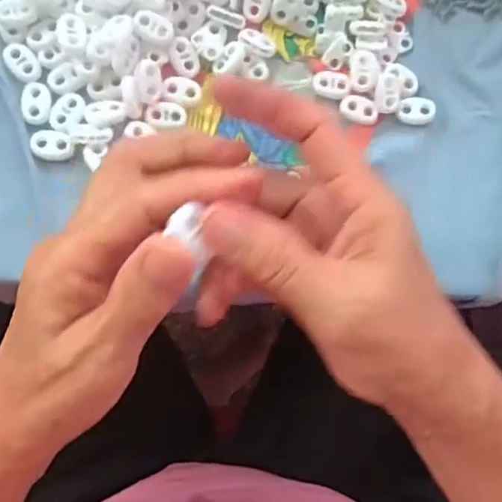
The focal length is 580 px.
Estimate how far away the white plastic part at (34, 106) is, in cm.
31.5
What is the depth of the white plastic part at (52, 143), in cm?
31.3
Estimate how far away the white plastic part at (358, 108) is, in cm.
33.8
